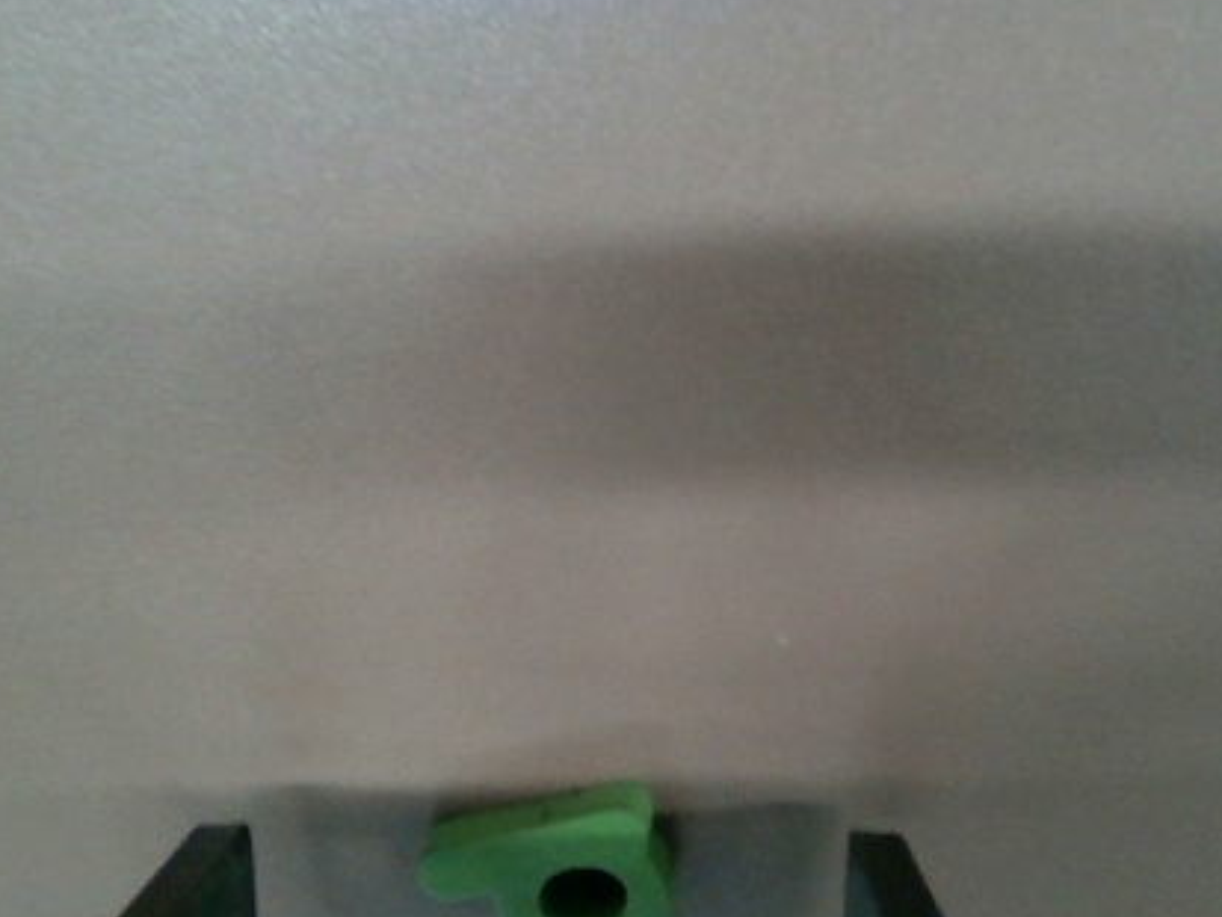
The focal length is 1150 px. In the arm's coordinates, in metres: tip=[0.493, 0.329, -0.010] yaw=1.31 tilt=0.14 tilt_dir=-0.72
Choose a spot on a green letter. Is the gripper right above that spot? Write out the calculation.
Green letter: at (554, 874)
Going straight down, the gripper lands at: (559, 870)
Offset right in the picture ≈ 0.001 m
Offset up in the picture ≈ 0.007 m
Picture right, in the arm's axes = (cos(yaw), sin(yaw)) = (cos(1.31), sin(1.31)) = (0.258, 0.966)
Picture up, in the arm's axes = (-sin(yaw), cos(yaw)) = (-0.966, 0.258)
Move = offset right × picture right + offset up × picture up = 0.001 × (0.258, 0.966) + 0.007 × (-0.966, 0.258) = (-0.007, 0.003) m
Goal = tip + move = (0.493, 0.329) + (-0.007, 0.003) = (0.486, 0.332) m
Length of the move = √((-0.007)² + 0.003²) = 0.008 m
Lined up (within 0.02 m)? 0.008 < 0.02, so yes
